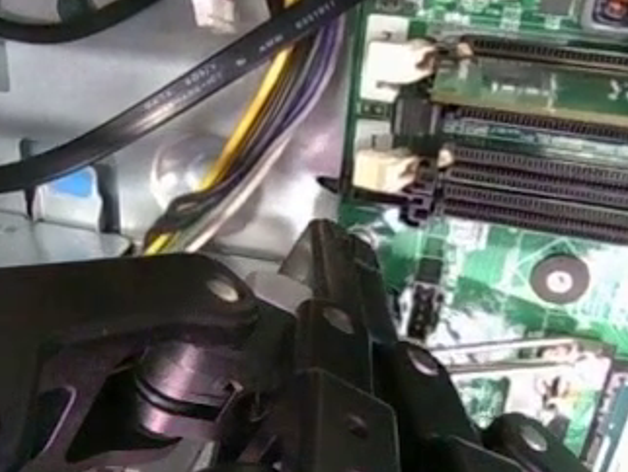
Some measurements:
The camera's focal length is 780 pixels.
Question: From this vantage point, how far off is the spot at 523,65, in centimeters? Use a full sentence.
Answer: In this image, the depth of the spot at 523,65 is roughly 13.7 cm.

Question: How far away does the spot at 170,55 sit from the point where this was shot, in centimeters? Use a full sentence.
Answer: The spot at 170,55 has a depth from the camera of 17.9 cm.

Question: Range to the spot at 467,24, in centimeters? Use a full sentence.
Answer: The spot at 467,24 is at a depth of 15.3 cm.

